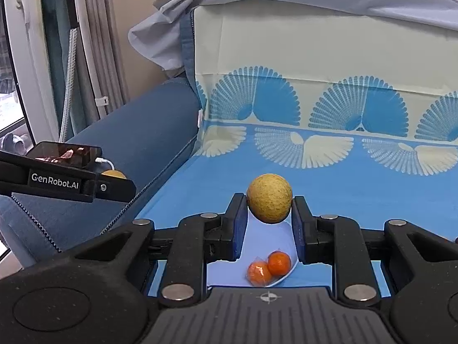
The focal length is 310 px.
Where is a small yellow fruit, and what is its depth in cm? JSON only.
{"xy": [268, 193], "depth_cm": 13.9}
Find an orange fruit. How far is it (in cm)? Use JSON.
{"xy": [277, 260], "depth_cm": 44.0}
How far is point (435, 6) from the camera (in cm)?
69.3
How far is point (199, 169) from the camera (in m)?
0.762
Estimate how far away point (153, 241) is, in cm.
8.8
